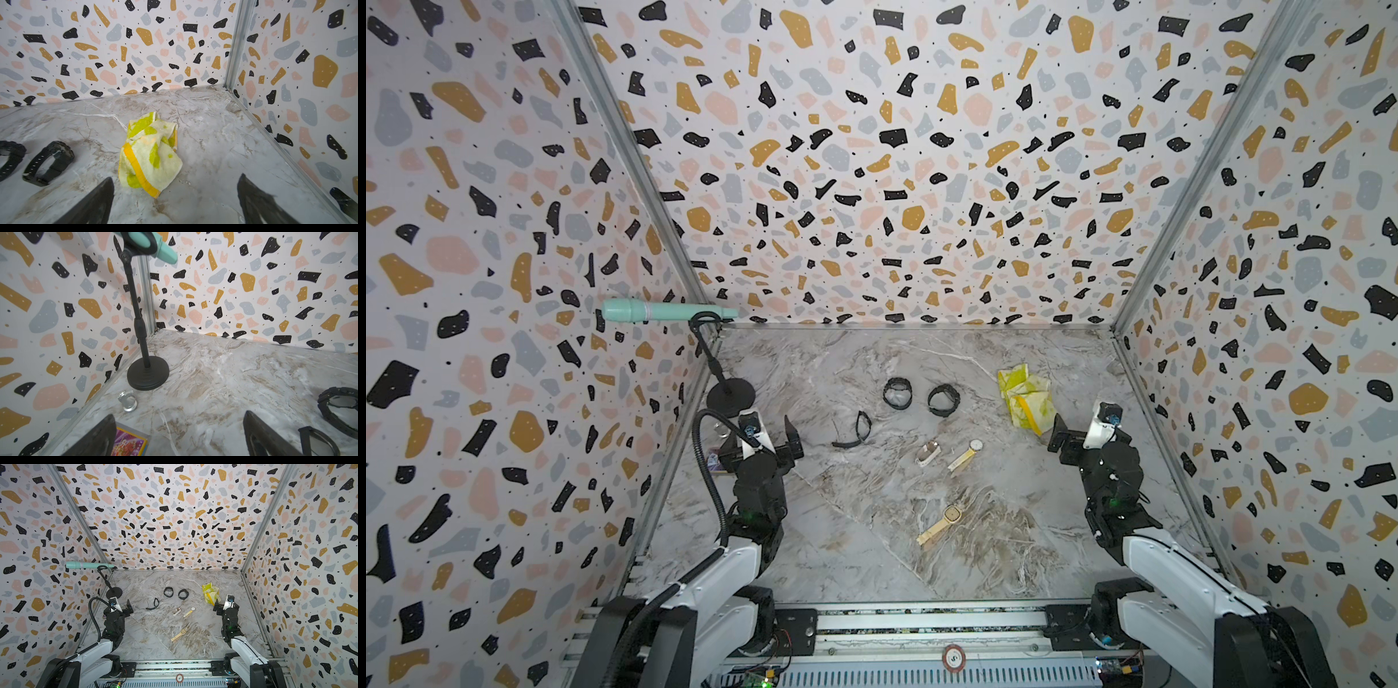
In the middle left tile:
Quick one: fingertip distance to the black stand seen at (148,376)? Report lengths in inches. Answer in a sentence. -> From the fingertips, the distance to the black stand seen at (148,376) comes to 9.6 inches.
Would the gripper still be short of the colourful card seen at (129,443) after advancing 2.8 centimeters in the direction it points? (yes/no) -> Yes.
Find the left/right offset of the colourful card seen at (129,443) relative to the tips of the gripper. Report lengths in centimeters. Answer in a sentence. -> Measured sideways from the fingers, the position of the colourful card seen at (129,443) is 8.0 centimeters to the left.
